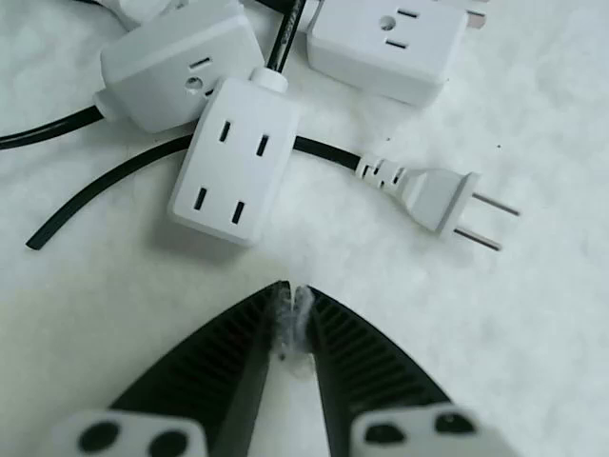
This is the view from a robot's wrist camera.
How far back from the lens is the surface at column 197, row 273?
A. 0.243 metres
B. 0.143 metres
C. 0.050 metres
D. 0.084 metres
B. 0.143 metres

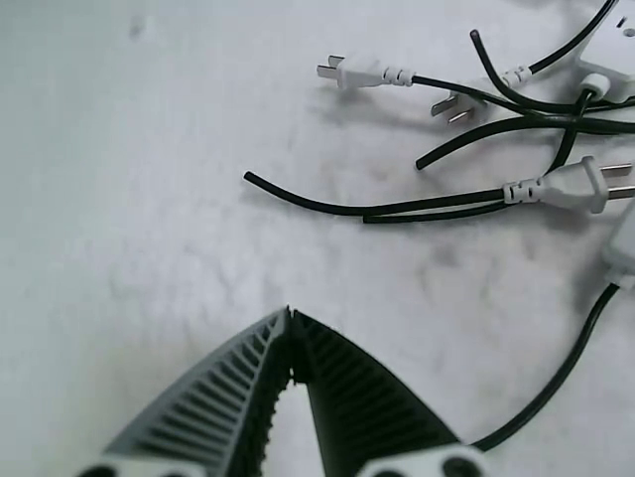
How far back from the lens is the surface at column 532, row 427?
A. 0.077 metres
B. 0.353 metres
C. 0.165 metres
C. 0.165 metres

